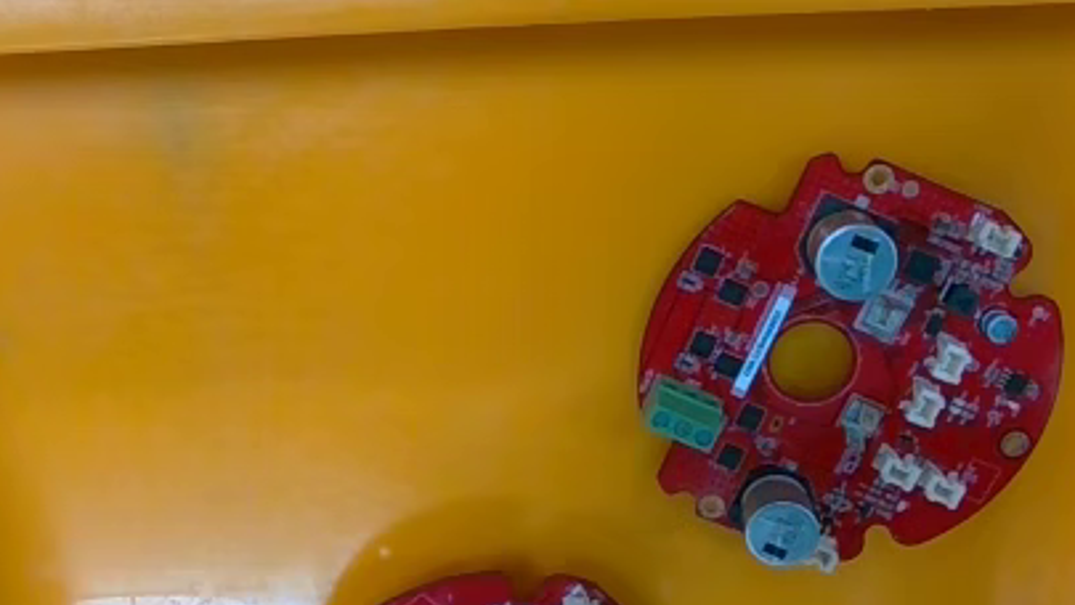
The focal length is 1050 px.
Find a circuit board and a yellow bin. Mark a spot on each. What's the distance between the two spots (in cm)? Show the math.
Circuit board: pixel (948, 383), depth ~ 22.8 cm
Yellow bin: pixel (298, 126), depth ~ 21.7 cm
Difference across the image ~ 15.0 cm
Depth difference = 22.8 - 21.7 = 1.1 cm
Total distance = sqrt(difference across the image**2 + depth difference**2) = sqrt(15.0**2 + 1.1**2) = 15.0 cm
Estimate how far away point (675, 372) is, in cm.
23.7
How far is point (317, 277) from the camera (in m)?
0.230
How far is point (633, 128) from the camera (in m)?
0.219
